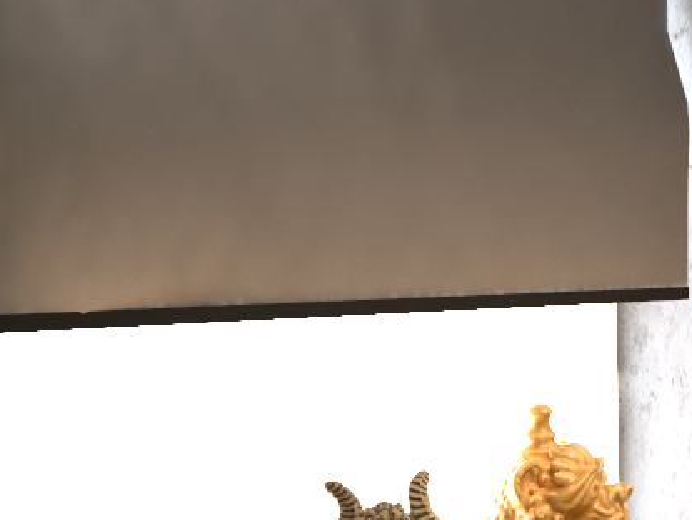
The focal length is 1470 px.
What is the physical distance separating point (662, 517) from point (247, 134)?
150 centimetres

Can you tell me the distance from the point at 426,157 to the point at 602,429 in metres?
1.03

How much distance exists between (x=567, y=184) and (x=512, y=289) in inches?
10.8

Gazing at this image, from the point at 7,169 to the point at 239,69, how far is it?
0.47 meters

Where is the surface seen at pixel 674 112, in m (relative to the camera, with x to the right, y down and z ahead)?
(0.76, -0.34, 3.36)

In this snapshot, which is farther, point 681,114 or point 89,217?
point 681,114

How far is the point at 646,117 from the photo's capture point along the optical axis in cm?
331

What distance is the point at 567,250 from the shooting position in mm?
3183

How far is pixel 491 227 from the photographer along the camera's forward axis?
3.06m

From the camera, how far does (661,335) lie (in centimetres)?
353

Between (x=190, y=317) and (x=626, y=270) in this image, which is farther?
(x=626, y=270)

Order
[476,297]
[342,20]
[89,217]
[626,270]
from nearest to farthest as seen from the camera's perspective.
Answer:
[89,217] → [342,20] → [476,297] → [626,270]

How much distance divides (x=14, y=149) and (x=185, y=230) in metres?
0.34

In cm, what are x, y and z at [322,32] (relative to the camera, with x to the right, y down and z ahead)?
(-4, -43, 282)

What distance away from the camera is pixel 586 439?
3.75 meters

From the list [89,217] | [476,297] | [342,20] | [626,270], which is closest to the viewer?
[89,217]

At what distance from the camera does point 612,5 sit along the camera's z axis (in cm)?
327

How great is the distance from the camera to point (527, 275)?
3.12m

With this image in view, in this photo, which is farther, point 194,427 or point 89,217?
point 194,427

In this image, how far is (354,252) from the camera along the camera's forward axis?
2.87m

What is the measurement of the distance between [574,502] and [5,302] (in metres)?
0.97

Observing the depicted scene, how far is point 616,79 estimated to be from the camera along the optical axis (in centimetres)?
326

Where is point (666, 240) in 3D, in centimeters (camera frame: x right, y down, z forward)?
(74, -4, 336)
